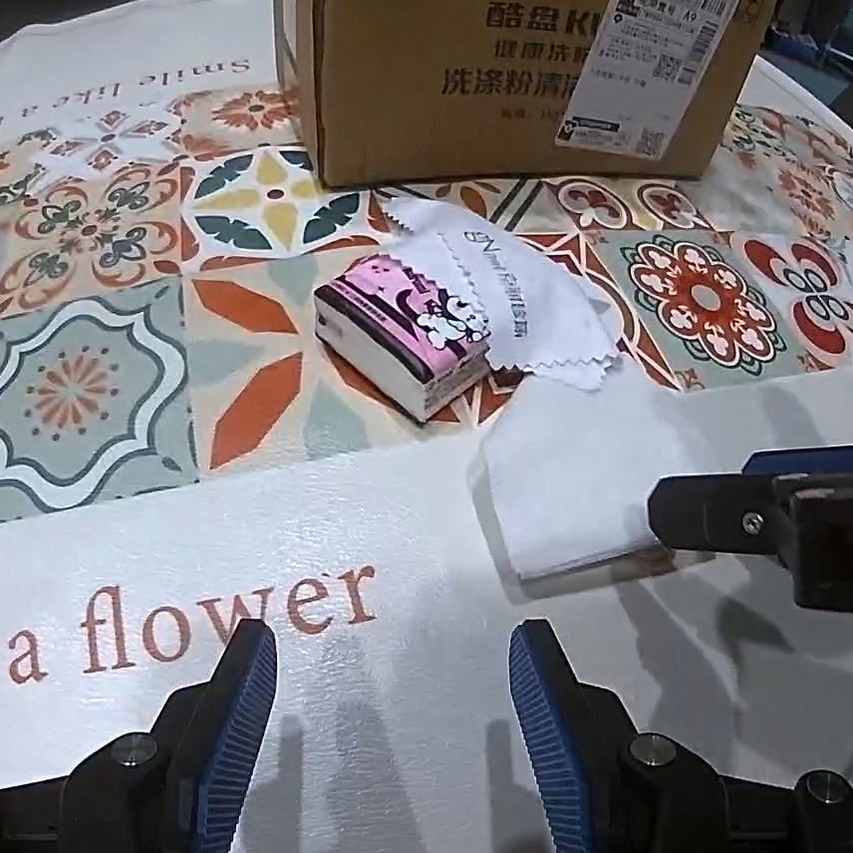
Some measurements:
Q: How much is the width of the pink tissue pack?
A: about 40 mm
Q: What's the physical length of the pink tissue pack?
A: about 58 mm
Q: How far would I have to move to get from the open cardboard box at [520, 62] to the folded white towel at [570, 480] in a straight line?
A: about 190 mm
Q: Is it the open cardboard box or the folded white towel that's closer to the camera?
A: the folded white towel
